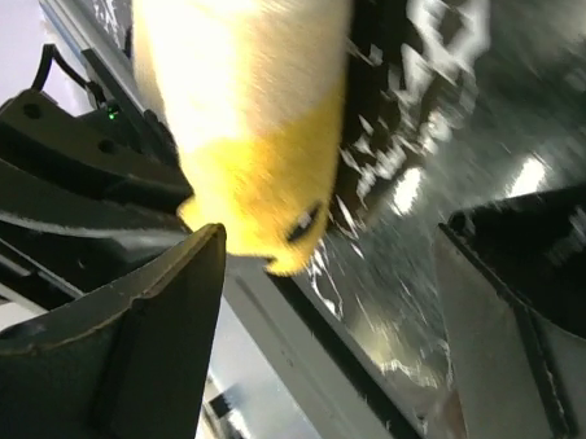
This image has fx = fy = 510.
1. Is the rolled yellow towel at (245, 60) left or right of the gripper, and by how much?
left: 0.020 metres
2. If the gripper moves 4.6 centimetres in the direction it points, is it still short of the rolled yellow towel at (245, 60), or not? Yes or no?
no
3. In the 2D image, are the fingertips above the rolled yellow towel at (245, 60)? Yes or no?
no
